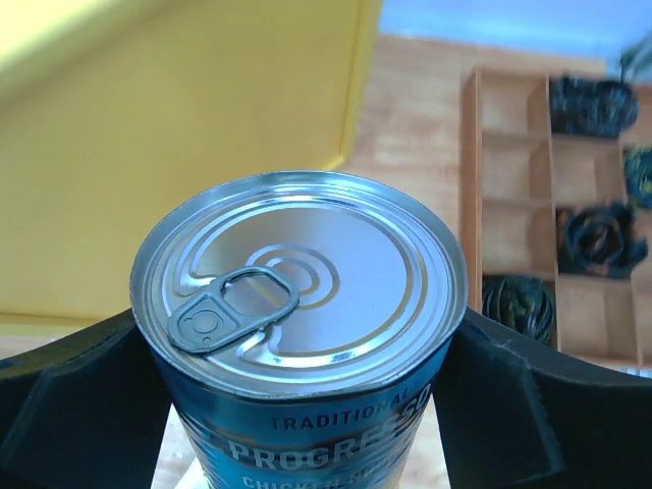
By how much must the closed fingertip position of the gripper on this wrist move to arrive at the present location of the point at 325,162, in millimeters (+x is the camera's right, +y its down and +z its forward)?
(9, -115, 328)

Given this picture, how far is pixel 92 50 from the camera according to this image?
0.156 metres

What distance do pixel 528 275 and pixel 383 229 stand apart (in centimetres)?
36.6

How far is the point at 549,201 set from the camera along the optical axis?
45.0 cm

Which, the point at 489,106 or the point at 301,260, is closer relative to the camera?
the point at 301,260

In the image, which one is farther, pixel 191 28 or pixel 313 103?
pixel 313 103

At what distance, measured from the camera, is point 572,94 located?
470mm

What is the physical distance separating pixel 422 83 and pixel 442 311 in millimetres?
513

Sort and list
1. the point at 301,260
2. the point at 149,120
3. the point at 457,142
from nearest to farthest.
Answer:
the point at 301,260 → the point at 149,120 → the point at 457,142

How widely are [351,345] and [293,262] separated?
0.027 m

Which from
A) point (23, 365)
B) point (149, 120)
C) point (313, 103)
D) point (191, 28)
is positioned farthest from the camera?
point (313, 103)

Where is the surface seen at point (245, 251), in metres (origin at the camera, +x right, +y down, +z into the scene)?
(-0.020, 0.002, 0.102)

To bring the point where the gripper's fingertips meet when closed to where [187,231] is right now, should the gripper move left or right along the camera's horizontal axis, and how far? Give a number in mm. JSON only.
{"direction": "left", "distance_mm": 30}

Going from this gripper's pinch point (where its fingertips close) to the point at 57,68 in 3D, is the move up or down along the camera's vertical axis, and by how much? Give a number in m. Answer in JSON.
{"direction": "up", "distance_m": 0.087}

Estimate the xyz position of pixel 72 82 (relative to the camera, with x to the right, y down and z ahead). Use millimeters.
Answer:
(-103, -66, 162)

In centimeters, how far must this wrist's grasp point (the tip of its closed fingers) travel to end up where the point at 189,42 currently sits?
13.4

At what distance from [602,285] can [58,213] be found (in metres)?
0.504

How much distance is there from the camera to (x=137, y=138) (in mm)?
217

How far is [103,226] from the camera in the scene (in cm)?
26.6

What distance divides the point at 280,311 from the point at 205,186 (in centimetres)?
25.5

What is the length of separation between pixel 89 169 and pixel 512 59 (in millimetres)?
566

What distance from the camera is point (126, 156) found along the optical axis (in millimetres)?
224

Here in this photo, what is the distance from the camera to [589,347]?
0.440m

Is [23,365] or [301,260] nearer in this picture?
[23,365]

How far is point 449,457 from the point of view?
0.378 ft

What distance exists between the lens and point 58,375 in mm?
74

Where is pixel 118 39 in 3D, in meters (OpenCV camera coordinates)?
(-0.083, -0.083, 0.160)
